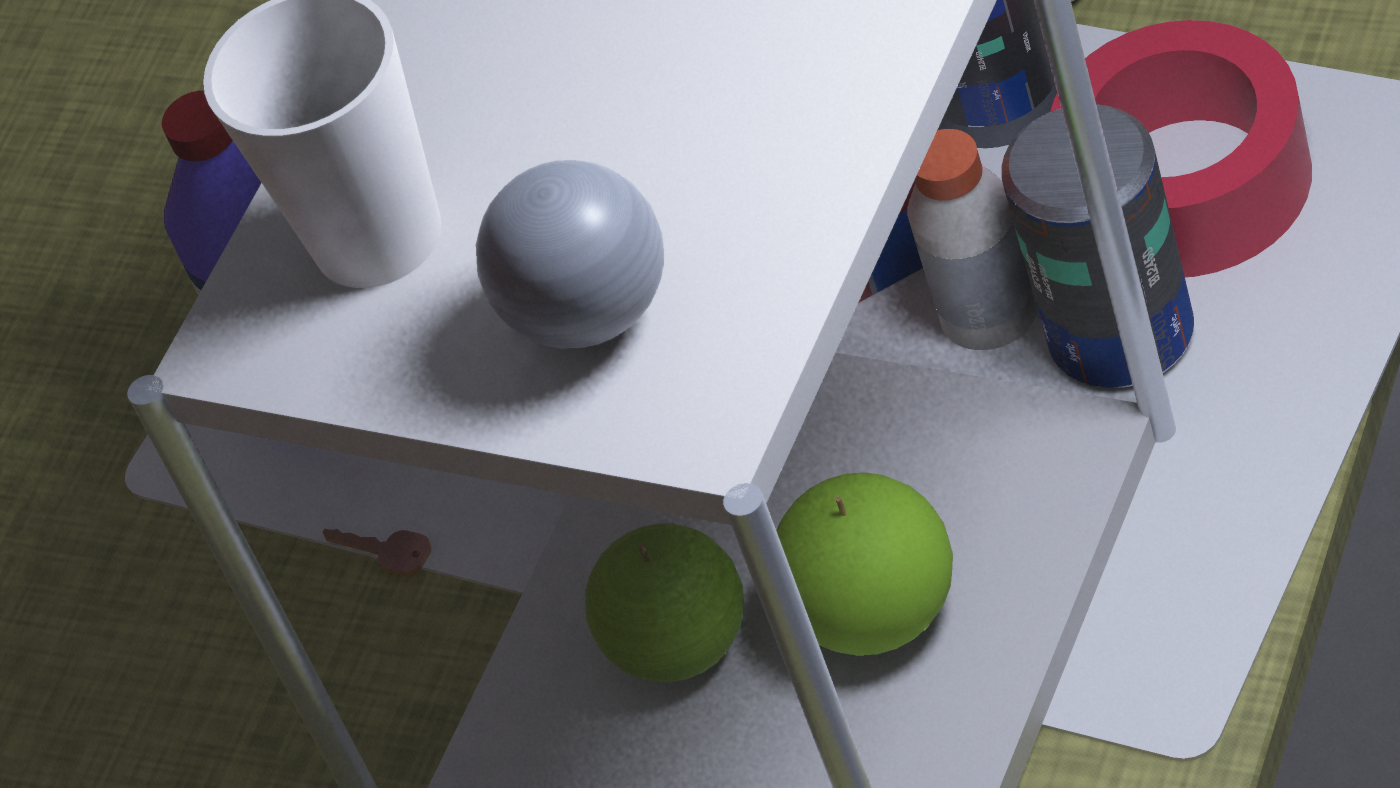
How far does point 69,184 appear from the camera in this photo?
7.053ft

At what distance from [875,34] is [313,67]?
20.9cm

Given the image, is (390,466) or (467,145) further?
(390,466)

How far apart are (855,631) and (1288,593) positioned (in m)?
0.187

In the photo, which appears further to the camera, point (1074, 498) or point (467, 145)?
point (1074, 498)

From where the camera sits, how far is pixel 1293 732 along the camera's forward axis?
9.483 ft

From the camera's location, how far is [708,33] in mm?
1628

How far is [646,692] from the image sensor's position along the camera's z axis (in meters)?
1.844

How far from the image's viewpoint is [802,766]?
1801 mm

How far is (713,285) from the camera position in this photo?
1.548 metres

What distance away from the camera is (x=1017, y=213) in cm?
183.7

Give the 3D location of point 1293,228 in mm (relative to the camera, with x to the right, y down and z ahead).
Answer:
(267, -74, 1942)

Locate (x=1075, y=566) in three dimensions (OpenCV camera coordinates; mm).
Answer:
(159, 73, 1832)

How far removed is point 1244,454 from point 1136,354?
73 millimetres

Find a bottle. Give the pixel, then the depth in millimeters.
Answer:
[969,246], 1886 millimeters

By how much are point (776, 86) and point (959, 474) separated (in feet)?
1.063

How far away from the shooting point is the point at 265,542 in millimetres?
1973

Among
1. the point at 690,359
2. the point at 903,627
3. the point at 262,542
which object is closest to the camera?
the point at 690,359
